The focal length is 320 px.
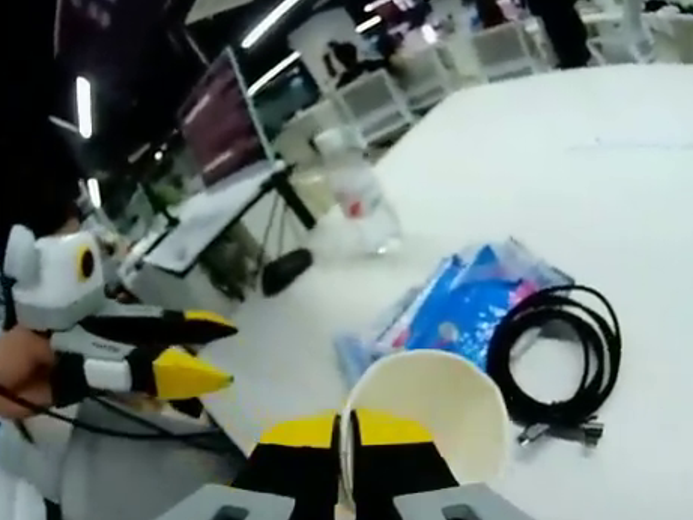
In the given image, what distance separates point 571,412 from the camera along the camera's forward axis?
14.9 cm

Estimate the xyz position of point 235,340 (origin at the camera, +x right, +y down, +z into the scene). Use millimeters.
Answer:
(-167, 121, 451)

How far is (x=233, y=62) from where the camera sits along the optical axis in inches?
17.35

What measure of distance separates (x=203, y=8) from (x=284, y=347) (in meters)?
3.659

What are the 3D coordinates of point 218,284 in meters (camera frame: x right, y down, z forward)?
(-0.762, 0.146, 1.799)

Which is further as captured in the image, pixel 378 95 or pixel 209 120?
pixel 378 95

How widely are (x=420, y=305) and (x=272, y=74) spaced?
15.550 feet

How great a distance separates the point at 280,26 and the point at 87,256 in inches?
184.41

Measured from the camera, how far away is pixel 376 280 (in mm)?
394

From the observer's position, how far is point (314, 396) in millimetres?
293

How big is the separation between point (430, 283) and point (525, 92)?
28.90 inches

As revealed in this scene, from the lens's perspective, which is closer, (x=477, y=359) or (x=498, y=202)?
(x=477, y=359)

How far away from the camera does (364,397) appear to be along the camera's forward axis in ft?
0.374

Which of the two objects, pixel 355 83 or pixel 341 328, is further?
pixel 355 83

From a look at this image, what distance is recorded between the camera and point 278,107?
427.9 cm

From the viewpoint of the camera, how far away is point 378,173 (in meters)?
0.698

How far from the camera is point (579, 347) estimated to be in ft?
0.623

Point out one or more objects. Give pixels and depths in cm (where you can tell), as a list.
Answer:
- cable coil (564, 352)
- packet (463, 299): 25.6 cm
